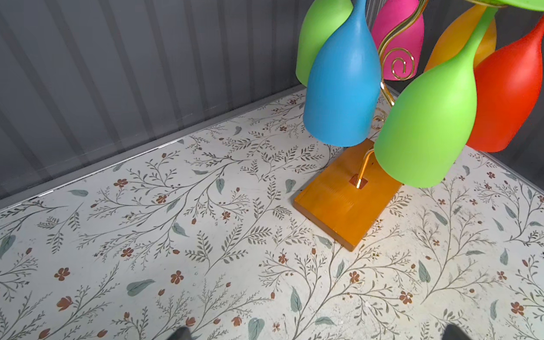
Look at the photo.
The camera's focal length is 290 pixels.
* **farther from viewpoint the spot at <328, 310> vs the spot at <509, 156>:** spot at <509, 156>
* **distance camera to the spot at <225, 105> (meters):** 0.668
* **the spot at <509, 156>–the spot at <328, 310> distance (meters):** 0.546
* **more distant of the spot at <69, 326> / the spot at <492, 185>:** spot at <492, 185>
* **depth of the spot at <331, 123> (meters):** 0.302
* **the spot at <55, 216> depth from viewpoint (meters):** 0.478
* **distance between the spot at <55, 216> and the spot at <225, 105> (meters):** 0.346
